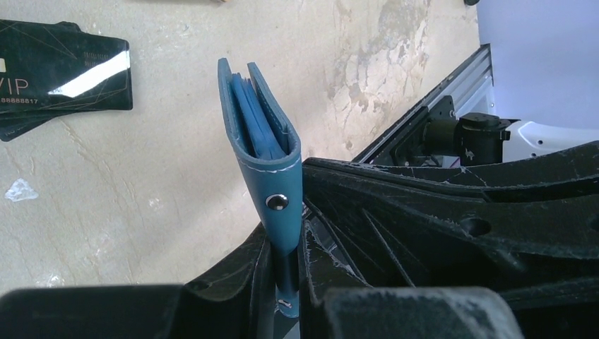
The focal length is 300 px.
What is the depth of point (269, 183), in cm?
8.6
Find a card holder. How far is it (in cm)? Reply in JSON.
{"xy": [263, 135], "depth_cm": 9.6}
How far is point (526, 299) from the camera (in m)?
0.10
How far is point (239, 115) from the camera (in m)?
0.10
